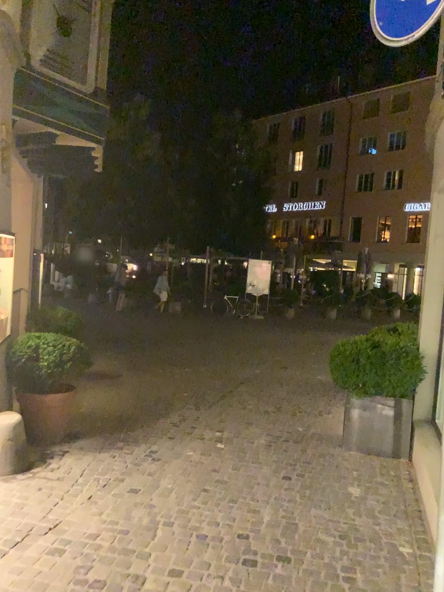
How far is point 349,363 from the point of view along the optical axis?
4918 mm

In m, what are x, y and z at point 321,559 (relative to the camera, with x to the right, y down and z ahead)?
(0.58, 1.56, 2.86)

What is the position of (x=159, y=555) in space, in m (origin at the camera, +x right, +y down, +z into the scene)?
(-0.35, 1.51, 2.81)

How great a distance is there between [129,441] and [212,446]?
2.58 ft

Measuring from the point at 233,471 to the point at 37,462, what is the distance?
64.0 inches

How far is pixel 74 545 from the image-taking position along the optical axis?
2852 mm

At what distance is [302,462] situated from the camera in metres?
4.36

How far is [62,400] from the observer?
4539 mm

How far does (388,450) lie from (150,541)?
2682mm

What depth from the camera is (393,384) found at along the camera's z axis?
14.9 feet

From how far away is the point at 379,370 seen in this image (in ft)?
15.3

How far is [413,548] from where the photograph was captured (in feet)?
9.96

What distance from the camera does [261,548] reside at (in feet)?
9.63

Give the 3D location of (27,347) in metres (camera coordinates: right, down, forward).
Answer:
(-1.73, 0.51, 4.41)

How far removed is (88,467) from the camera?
13.2ft
